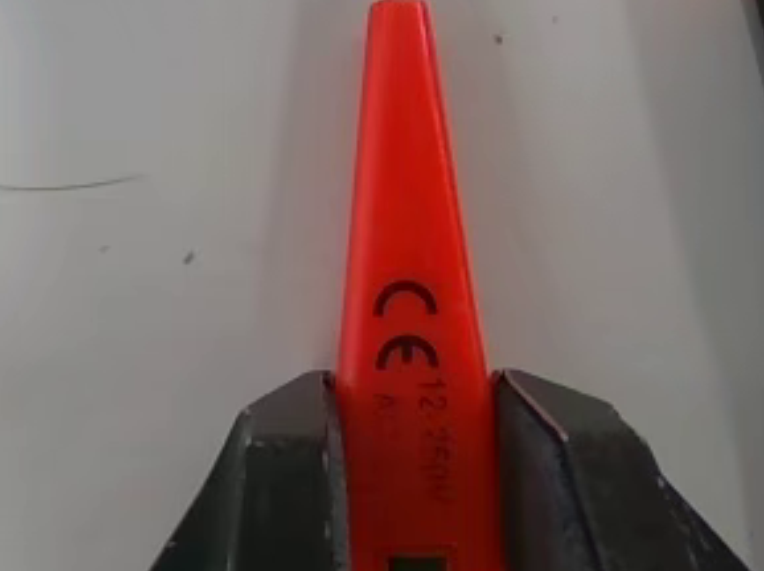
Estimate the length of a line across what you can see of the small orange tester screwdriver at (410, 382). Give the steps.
Physical size ≈ 1.4 cm
Endpoints: (336, 384), (490, 381)
Size in pixels = sqrt((490 - 336)^2 + (384 - 381)^2) = 154 px
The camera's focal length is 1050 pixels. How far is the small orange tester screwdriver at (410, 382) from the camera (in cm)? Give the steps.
Distance from the camera = focal length * physical size / size in pixels = 1050 * 1.4 / 154 = 9.5 cm
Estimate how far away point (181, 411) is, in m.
0.101
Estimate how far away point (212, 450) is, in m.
0.100
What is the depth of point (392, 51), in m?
0.096
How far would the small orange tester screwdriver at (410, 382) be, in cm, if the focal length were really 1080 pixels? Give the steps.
Distance from the camera = focal length * physical size / size in pixels = 1080 * 1.4 / 154 = 9.8 cm
